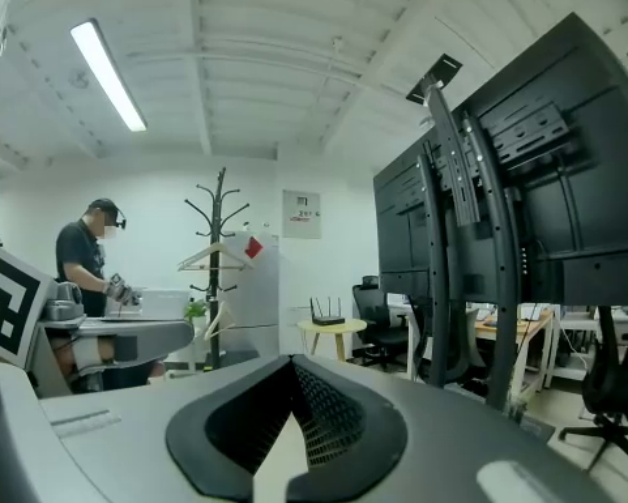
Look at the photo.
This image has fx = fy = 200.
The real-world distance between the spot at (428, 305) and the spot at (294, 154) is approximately 2.22 m.
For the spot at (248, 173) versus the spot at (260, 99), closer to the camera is the spot at (260, 99).
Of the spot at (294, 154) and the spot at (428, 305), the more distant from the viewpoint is the spot at (294, 154).
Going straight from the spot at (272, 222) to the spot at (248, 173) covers 0.74 m.
